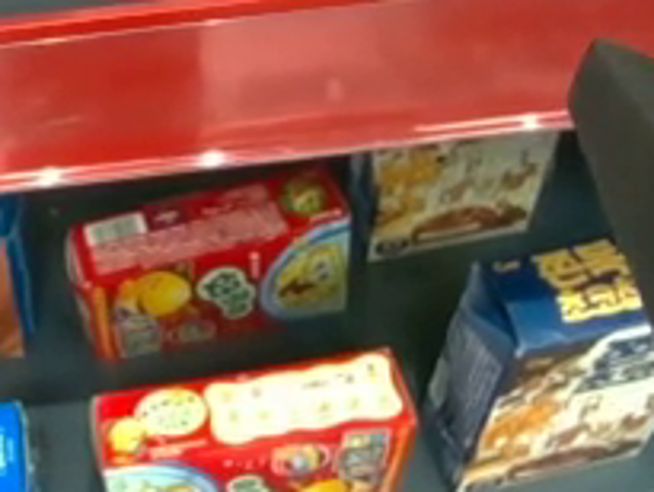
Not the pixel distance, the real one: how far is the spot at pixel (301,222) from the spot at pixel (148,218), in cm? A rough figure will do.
8
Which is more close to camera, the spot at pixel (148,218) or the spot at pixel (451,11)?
spot at pixel (451,11)
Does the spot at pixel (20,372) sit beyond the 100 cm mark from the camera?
no
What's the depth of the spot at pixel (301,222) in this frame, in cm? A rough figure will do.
54
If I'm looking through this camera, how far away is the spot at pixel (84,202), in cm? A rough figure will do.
57
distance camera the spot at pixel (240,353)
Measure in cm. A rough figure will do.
58
